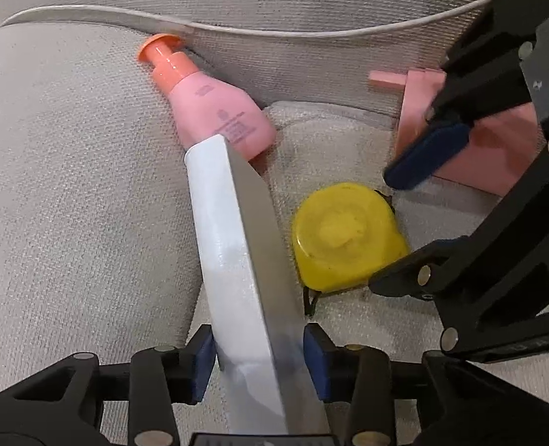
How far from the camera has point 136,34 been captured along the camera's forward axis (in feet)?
0.646

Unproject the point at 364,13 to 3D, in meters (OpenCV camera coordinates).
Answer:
(0.043, -0.100, 0.155)

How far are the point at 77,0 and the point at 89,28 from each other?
0.035 meters

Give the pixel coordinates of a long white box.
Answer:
(242, 256)

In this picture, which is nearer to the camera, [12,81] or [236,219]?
[236,219]

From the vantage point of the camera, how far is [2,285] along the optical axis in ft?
0.504

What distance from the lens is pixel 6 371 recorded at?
0.146 meters

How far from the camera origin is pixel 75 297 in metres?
0.165

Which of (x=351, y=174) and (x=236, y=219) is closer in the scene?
(x=236, y=219)

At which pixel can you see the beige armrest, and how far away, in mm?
(29, 191), 166 mm

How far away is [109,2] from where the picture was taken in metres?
0.194

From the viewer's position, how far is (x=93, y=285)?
0.170 meters

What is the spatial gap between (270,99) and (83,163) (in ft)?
0.385

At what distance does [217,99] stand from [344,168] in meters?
0.075

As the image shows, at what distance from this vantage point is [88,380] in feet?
0.246

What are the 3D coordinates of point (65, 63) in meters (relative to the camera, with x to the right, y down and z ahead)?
(-0.123, -0.097, 0.184)

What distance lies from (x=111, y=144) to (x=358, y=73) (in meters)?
0.135

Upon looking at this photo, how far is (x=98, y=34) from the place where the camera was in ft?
0.626
